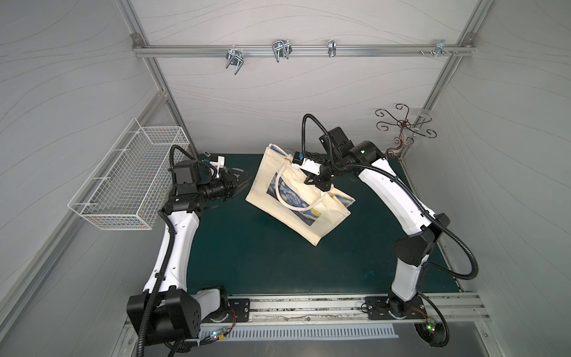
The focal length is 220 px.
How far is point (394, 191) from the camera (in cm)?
49.5
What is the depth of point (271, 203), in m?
0.924
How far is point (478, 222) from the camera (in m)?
0.773
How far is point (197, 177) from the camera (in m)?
0.601
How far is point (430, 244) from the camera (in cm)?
45.4
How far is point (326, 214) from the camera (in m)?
0.753
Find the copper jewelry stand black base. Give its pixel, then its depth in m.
(405, 123), 0.910 m
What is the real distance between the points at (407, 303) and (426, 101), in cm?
86.9
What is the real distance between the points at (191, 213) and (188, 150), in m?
0.792
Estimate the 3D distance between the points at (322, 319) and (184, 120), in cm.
106.1
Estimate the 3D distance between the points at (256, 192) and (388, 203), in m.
0.556
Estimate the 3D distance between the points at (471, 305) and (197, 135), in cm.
138.8
